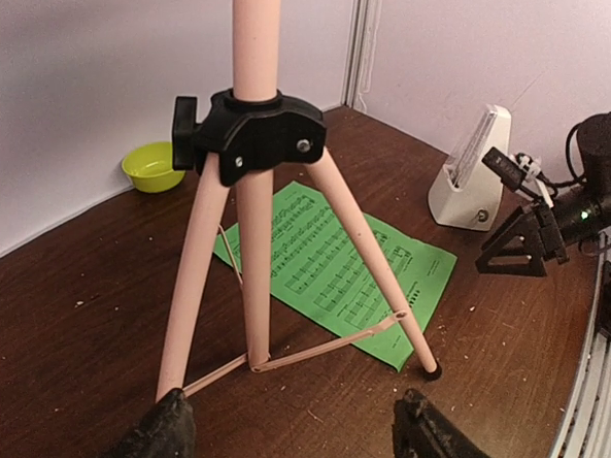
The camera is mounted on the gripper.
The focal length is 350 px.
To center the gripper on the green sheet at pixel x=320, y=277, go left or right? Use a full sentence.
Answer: Measured against the claw, the green sheet lies right.
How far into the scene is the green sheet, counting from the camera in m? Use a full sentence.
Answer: The distance between the camera and the green sheet comes out to 0.436 meters.
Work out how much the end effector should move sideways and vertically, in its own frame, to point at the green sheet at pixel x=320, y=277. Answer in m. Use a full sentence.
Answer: You'd move 0.034 meters to the right and 0.149 meters down.
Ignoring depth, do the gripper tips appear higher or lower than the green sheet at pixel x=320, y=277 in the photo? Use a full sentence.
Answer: In the photo, the gripper tips appear lower than the green sheet at pixel x=320, y=277.
